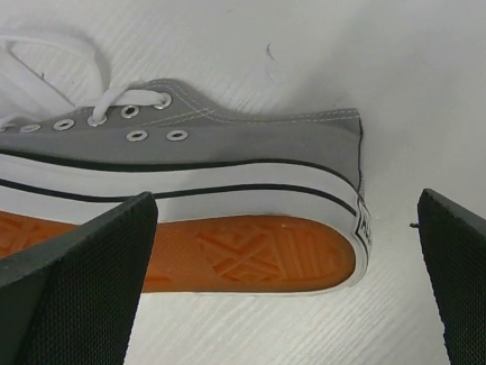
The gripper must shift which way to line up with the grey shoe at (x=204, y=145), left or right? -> left
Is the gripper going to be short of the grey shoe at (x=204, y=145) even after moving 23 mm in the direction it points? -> yes
